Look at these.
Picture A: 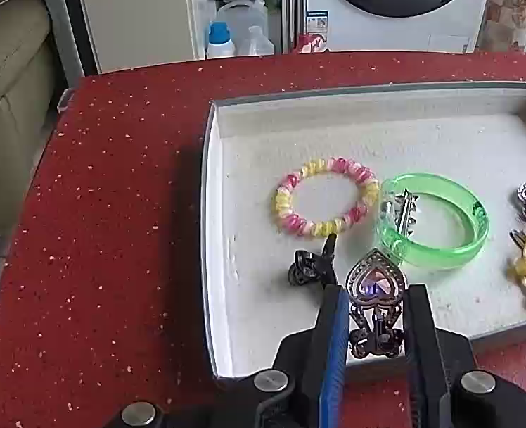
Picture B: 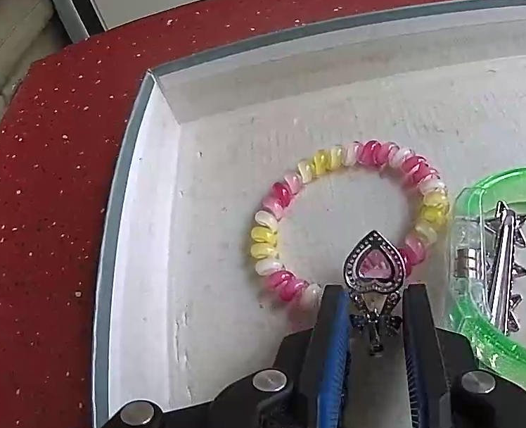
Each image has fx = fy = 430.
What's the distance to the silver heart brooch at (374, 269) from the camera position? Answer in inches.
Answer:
5.4
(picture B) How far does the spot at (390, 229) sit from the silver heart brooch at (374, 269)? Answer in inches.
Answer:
0.8
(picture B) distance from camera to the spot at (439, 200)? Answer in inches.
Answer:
5.5
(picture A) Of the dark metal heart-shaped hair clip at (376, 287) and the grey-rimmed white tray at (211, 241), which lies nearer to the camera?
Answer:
dark metal heart-shaped hair clip
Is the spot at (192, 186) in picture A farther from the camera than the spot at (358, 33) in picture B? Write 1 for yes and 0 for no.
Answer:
1
